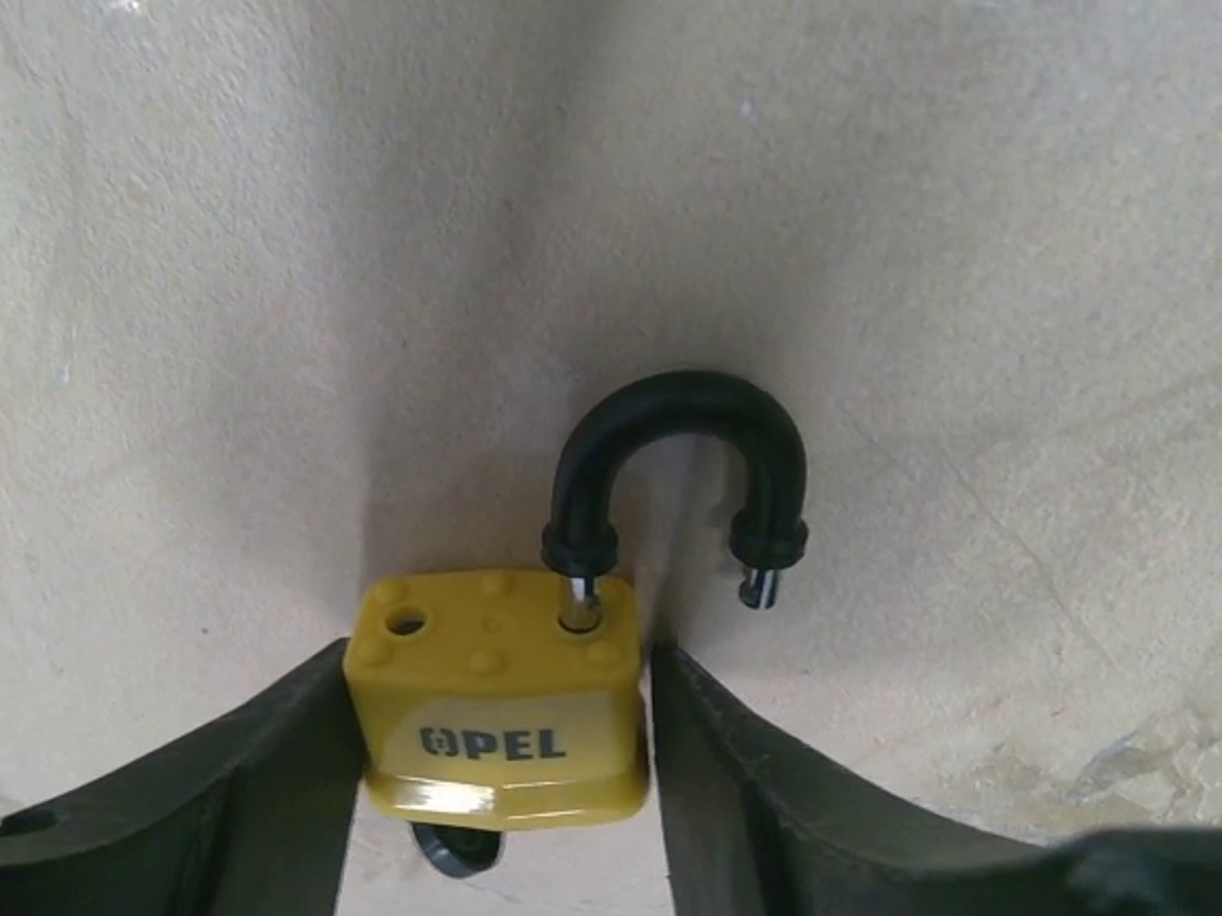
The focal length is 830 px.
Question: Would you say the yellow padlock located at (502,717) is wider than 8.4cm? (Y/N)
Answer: N

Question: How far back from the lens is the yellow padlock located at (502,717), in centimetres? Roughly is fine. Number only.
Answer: 12

